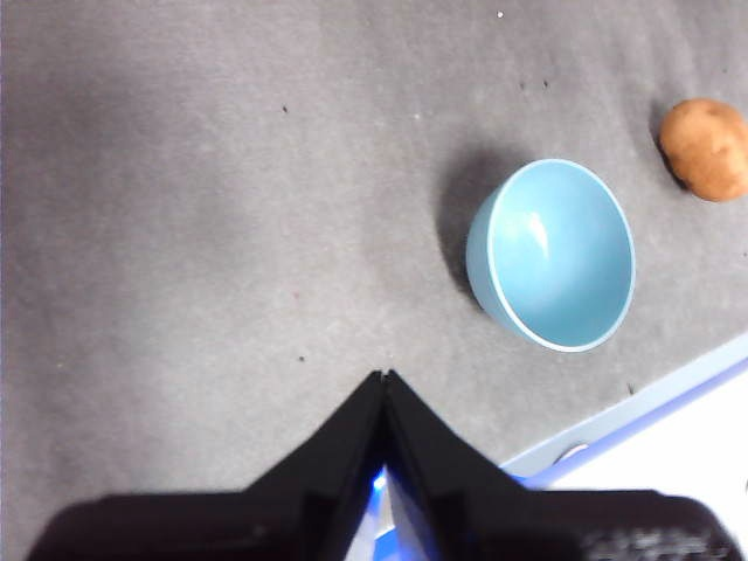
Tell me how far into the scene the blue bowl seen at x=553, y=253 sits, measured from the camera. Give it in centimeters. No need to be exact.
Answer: 39 cm
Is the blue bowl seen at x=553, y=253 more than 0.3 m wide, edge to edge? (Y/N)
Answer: N
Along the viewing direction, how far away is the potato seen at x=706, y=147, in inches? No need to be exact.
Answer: 17 in
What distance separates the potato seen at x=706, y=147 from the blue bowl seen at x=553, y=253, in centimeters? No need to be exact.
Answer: 17 cm
